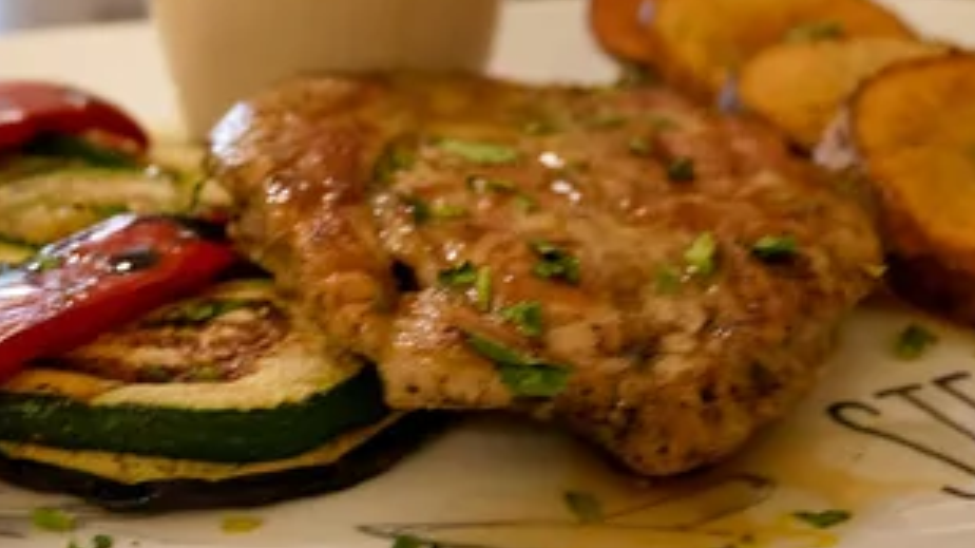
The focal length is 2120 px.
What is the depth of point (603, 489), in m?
0.32
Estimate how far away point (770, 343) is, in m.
0.32
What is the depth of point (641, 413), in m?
0.31
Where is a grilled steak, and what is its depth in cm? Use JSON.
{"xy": [555, 251], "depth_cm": 33.0}
